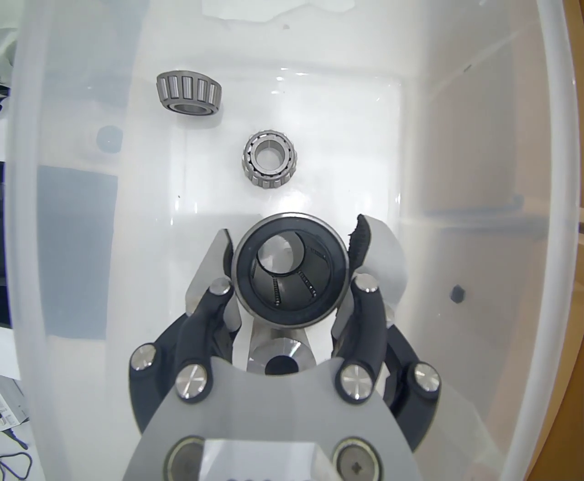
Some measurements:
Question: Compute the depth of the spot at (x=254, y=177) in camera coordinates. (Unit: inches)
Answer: 5.8

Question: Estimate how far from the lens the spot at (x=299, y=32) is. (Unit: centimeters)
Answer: 12.6

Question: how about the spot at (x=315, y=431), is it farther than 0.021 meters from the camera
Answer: Yes

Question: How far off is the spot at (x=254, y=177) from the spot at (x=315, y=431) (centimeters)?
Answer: 13.2

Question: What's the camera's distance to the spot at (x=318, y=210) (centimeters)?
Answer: 16.1

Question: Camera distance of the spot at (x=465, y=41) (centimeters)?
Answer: 10.5

